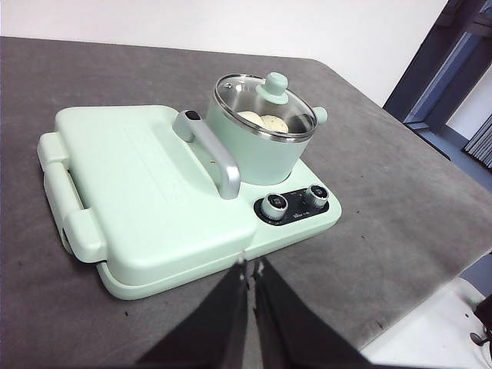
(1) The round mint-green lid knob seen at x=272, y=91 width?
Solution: 4.2 centimetres
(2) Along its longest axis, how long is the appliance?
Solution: 36.7 centimetres
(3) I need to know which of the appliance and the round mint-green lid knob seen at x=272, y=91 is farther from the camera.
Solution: the round mint-green lid knob
